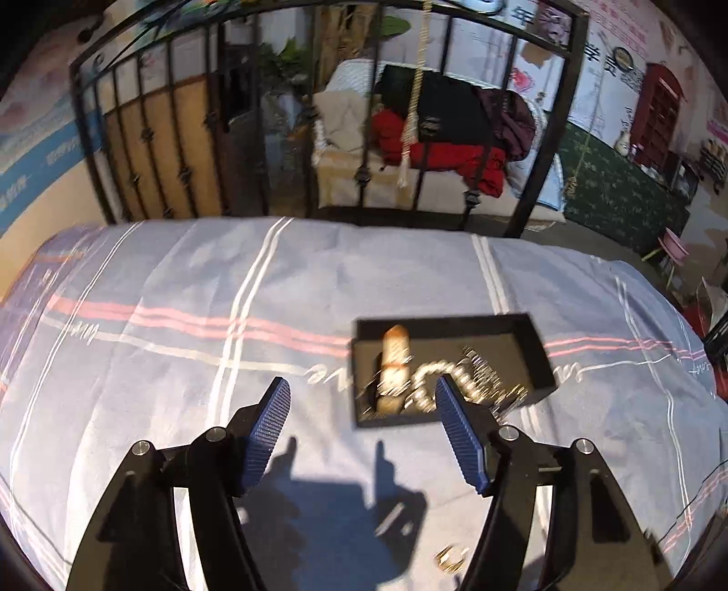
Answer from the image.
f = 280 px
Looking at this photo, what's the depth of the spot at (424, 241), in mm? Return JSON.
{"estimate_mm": 396}
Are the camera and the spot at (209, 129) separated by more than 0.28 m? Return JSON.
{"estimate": true}
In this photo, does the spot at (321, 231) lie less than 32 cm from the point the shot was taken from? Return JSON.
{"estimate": false}
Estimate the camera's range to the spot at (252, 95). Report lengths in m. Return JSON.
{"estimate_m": 0.86}
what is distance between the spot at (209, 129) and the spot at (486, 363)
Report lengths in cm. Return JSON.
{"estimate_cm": 67}
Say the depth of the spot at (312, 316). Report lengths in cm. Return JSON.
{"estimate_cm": 30}
